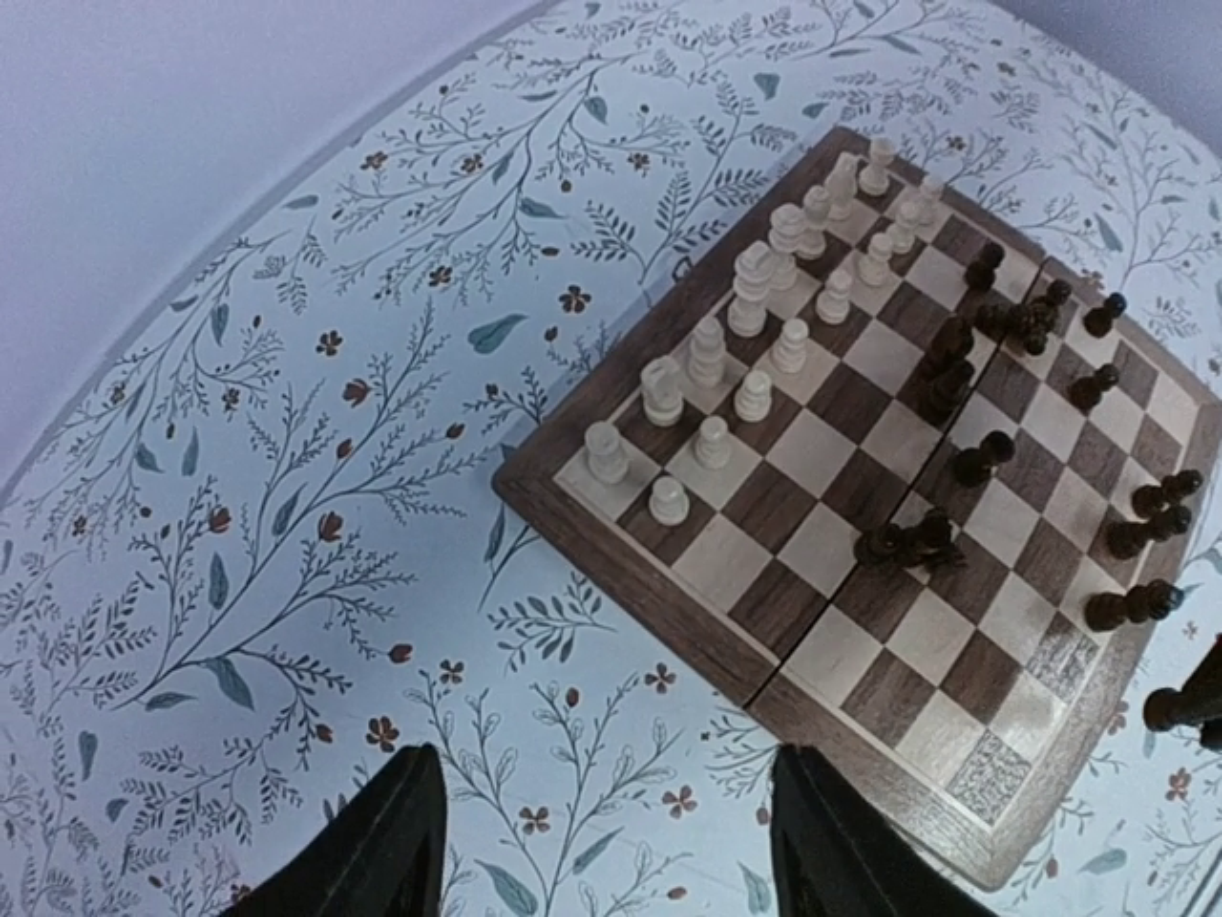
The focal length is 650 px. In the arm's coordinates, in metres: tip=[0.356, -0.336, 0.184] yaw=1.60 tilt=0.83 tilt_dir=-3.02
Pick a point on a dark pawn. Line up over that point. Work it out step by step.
Dark pawn: at (974, 467)
Spot straight below the gripper: (647, 727)
Gap right in the picture ≈ 0.141 m
Gap up in the picture ≈ 0.097 m
Picture right, in the arm's axes = (cos(yaw), sin(yaw)) = (cos(1.60), sin(1.60)) = (-0.029, 1.000)
Picture up, in the arm's axes = (-sin(yaw), cos(yaw)) = (-1.000, -0.029)
Move = gap right * picture right + gap up * picture up = 0.141 * (-0.029, 1.000) + 0.097 * (-1.000, -0.029) = (-0.101, 0.138) m
Target = tip + move = (0.356, -0.336) + (-0.101, 0.138) = (0.255, -0.198) m
Distance to move = sqrt((-0.101)^2 + 0.138^2) = 0.171 m
Lined up already (within 0.02 m)? 0.171 >= 0.02, so no
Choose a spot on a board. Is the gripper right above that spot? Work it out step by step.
Board: at (957, 692)
Spot straight below the gripper: (647, 727)
Gap right in the picture ≈ 0.127 m
Gap up in the picture ≈ 0.005 m
Picture right, in the arm's axes = (cos(yaw), sin(yaw)) = (cos(1.60), sin(1.60)) = (-0.029, 1.000)
Picture up, in the arm's axes = (-sin(yaw), cos(yaw)) = (-1.000, -0.029)
Move = gap right * picture right + gap up * picture up = 0.127 * (-0.029, 1.000) + 0.005 * (-1.000, -0.029) = (-0.009, 0.127) m
Target = tip + move = (0.356, -0.336) + (-0.009, 0.127) = (0.347, -0.209) m
Distance to move = sqrt((-0.009)^2 + 0.127^2) = 0.127 m
Lined up (within 0.02 m)? 0.127 >= 0.02, so no
